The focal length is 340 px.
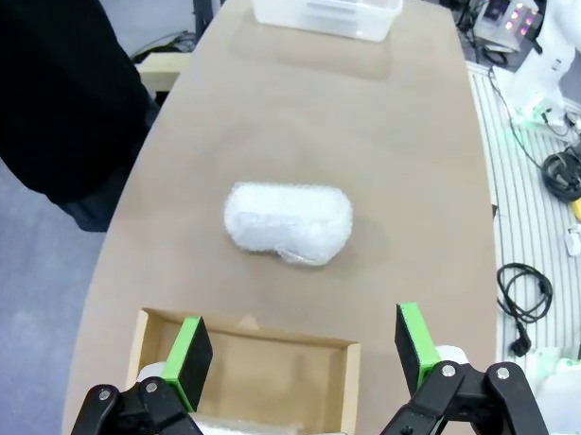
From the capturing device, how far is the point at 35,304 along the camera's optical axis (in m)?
1.306

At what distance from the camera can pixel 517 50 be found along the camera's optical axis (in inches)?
81.87

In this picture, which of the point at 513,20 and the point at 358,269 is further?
the point at 513,20

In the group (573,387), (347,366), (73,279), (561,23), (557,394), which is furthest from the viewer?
(73,279)

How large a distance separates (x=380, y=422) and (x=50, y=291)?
1.588m

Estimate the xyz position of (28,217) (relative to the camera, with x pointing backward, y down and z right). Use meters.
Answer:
(-1.491, -0.004, -1.423)

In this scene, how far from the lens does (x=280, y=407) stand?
38.2 centimetres

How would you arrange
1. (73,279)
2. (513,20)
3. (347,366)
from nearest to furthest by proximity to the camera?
(347,366) → (73,279) → (513,20)

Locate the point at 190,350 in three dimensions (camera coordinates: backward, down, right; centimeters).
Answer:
(-12.1, 5.0, -3.8)

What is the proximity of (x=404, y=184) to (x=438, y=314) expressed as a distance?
209 millimetres

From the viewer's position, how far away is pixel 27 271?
137.3cm

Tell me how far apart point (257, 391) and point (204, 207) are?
268 millimetres

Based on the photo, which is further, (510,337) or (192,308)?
(510,337)

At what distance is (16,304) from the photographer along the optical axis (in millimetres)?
1301

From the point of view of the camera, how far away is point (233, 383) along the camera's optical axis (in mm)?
393

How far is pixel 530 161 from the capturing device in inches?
28.81

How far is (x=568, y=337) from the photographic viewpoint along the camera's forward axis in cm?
53.6

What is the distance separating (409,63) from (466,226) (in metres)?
0.377

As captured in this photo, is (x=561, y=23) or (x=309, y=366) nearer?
(x=309, y=366)

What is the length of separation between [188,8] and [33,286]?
2.066 meters

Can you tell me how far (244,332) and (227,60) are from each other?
1.712 ft

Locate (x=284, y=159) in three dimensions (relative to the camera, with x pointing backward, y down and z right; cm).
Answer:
(-53.7, -9.2, -1.0)

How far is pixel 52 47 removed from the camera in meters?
0.406
